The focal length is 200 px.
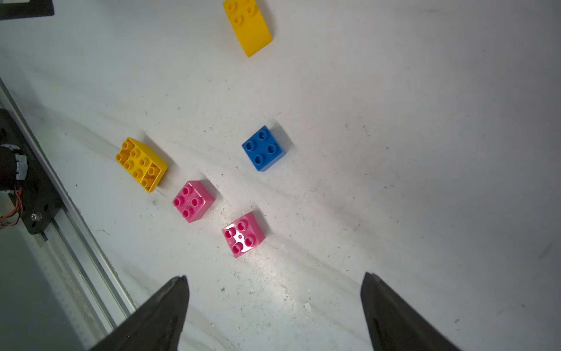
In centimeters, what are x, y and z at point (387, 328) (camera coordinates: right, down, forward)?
(4.5, 5.6, 7.7)

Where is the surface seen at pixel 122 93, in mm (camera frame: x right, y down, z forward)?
(-200, -102, 263)

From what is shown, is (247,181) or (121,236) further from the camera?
(121,236)

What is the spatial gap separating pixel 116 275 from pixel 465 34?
0.458 meters

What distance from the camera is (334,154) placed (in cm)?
19.8

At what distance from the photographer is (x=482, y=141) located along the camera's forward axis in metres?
0.169

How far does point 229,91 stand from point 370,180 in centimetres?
17.6

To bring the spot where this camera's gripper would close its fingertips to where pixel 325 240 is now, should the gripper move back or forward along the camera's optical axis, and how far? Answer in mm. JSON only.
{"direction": "forward", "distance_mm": 104}

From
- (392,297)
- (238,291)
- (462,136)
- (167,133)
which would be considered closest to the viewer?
(392,297)

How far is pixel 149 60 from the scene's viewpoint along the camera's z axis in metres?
0.253

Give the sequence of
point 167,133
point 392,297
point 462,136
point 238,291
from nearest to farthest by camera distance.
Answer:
point 392,297 → point 462,136 → point 238,291 → point 167,133

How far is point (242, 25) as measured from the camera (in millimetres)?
205

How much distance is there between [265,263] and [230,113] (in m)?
0.161

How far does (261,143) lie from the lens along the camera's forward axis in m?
0.196

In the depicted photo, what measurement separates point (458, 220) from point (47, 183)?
50.7cm

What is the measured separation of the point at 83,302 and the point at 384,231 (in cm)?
39.9

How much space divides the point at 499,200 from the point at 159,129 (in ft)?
1.158

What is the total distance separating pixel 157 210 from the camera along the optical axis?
0.813 feet

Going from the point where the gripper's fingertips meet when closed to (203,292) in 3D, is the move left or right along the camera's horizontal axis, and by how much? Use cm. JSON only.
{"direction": "left", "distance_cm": 8.1}

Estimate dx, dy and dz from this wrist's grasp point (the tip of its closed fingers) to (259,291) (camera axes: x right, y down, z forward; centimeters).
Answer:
(-1.4, 6.7, 12.0)

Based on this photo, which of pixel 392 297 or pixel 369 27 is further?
pixel 369 27

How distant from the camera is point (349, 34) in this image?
19.6cm

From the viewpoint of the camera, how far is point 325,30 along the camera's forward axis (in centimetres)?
20.1

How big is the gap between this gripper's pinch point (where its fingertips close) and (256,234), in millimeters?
103

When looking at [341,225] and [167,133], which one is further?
[167,133]

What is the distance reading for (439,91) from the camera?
0.581 ft

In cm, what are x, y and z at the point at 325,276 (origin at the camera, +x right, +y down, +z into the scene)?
(5.4, 9.5, 19.9)
